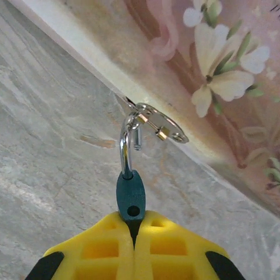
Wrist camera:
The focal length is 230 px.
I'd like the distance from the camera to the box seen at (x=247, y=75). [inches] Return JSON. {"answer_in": 7.0}
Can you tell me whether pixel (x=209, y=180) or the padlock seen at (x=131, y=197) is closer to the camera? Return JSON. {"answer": "padlock seen at (x=131, y=197)"}
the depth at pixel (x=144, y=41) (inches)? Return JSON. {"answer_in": 5.7}
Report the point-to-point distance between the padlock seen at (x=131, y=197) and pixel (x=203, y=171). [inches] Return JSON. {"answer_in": 4.5}
